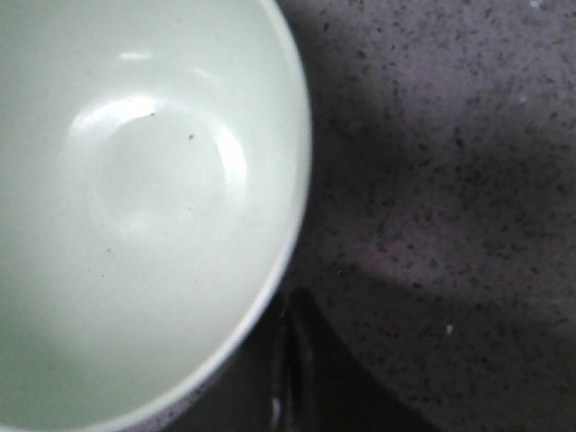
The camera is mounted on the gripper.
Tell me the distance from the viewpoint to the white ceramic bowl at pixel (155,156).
6.1 inches.
